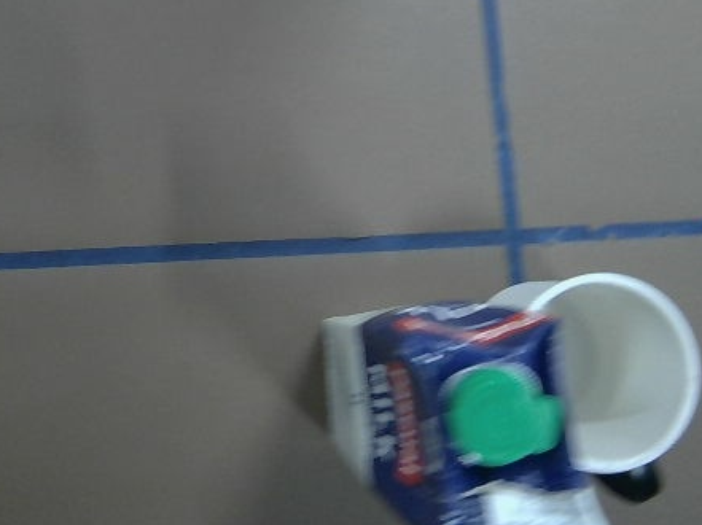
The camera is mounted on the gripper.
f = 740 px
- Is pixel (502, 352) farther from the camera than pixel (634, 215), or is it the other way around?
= pixel (634, 215)
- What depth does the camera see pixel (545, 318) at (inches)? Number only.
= 10.8
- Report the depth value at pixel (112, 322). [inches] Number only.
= 16.5
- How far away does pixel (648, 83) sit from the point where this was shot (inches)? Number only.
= 18.5
